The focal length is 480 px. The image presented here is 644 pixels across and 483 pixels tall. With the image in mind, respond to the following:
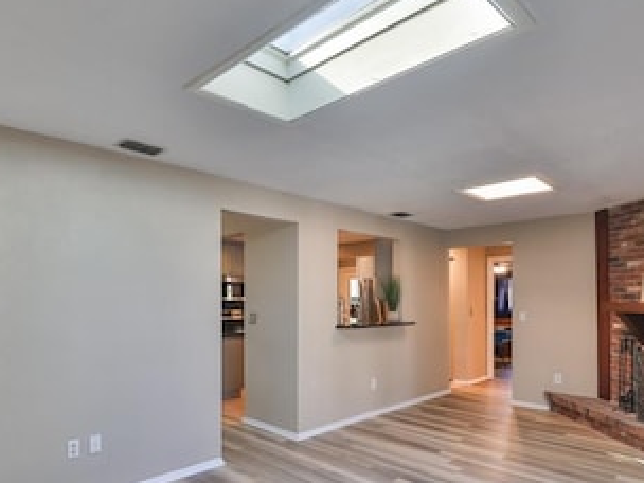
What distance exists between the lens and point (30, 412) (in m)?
2.79

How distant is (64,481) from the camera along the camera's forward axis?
2.91 m

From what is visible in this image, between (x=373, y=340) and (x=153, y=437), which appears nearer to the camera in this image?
(x=153, y=437)

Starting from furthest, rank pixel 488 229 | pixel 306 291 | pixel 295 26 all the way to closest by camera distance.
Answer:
pixel 488 229
pixel 306 291
pixel 295 26

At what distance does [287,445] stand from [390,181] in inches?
102

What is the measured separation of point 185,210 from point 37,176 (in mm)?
1097

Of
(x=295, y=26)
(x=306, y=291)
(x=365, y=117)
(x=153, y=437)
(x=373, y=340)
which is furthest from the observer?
(x=373, y=340)

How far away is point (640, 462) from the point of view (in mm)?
4184

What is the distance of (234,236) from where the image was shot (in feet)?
20.1

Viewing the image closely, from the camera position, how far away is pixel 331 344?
5072mm

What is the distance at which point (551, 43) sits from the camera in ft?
6.59

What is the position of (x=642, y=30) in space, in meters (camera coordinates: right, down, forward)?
(1.18, -0.78, 1.94)

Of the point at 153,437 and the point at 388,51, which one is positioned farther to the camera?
the point at 153,437

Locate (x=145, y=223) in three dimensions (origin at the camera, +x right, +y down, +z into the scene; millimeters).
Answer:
(-1339, -129, 3465)

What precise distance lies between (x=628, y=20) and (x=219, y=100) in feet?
5.71

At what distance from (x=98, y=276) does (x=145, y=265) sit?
14.1 inches

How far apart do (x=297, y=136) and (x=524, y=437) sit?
3.82 m

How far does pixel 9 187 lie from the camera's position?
2800mm

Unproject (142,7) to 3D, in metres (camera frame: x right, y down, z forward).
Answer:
(-0.65, -0.83, 1.68)

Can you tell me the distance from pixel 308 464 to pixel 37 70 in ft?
11.2

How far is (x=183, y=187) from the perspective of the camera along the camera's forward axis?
373 cm

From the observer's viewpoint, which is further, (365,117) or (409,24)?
(365,117)

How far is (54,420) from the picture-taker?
9.48 feet
